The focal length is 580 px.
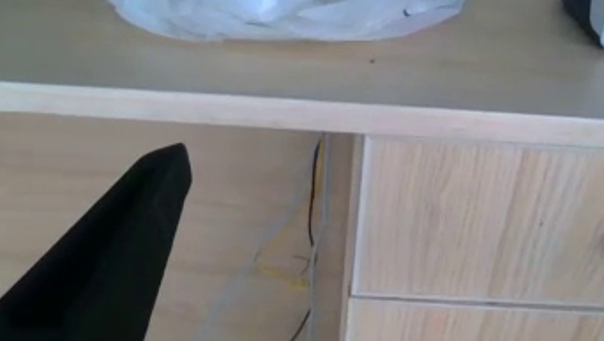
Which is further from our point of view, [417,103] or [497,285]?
[497,285]

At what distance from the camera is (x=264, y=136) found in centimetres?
84.7

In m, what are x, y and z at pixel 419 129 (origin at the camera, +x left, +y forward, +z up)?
(-0.061, 0.295, 0.021)

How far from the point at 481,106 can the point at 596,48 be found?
0.132 m

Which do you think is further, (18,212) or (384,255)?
(18,212)

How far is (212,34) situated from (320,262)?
68.0 centimetres

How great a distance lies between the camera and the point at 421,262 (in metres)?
0.362

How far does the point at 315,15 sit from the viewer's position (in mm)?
307

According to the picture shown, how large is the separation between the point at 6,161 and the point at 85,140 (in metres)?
0.141

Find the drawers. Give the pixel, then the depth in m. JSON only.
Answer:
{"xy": [516, 239], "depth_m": 0.344}

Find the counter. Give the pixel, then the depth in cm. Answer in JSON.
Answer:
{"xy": [161, 59], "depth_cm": 33.6}

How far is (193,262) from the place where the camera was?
1015 millimetres

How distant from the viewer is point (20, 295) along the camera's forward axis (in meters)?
0.086

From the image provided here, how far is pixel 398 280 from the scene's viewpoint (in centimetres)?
37.4

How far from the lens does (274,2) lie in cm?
28.4

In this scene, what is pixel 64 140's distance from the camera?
0.894m

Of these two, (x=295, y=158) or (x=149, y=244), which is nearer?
(x=149, y=244)

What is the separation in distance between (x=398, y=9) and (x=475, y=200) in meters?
0.121

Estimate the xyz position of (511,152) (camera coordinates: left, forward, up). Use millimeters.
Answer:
(-115, 304, 9)
